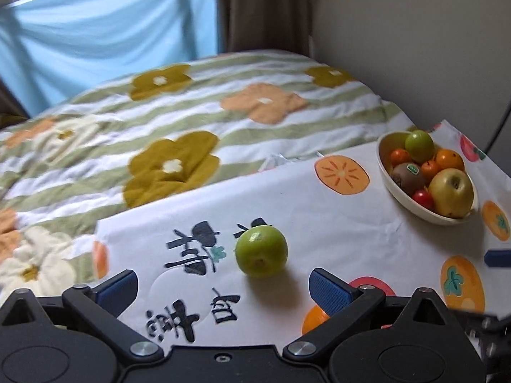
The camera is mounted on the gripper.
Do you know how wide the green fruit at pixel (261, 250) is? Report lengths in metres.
0.052 metres

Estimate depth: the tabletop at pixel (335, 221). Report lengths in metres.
0.305 metres

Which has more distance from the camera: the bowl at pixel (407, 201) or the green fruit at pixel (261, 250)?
The bowl

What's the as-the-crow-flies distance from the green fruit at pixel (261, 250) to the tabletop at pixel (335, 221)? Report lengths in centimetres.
12.2 centimetres

